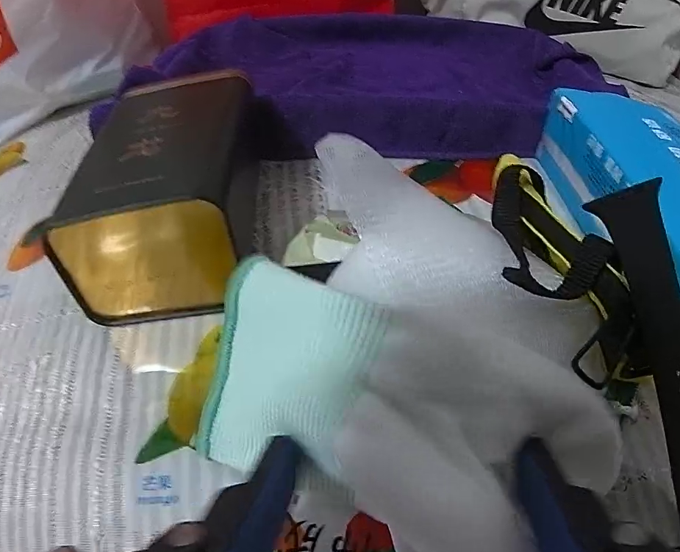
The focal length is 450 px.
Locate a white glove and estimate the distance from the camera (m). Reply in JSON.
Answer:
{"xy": [435, 379], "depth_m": 0.101}

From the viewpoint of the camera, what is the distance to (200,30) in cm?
37.4

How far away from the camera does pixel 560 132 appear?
0.229m

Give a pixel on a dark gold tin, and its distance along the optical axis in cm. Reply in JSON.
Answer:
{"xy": [157, 188], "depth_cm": 15.4}

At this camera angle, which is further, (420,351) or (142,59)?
(142,59)

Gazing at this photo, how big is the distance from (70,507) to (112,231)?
0.104m

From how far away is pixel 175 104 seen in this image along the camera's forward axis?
0.200m

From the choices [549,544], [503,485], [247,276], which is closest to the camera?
[549,544]

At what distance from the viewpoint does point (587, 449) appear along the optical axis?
0.102m

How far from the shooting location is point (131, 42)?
367mm

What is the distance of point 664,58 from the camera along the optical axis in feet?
1.255

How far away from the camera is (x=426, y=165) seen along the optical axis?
0.263 meters

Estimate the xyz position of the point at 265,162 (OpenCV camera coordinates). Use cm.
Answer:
(-4.7, -7.0, 27.0)

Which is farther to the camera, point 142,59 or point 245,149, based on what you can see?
point 142,59

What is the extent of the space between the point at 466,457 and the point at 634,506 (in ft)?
0.290

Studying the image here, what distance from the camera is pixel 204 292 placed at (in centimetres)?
18.4

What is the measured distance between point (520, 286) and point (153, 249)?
13.0cm

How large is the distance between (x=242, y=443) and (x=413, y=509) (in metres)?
0.065

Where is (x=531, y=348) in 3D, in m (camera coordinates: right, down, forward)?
(0.050, 0.018, 0.109)
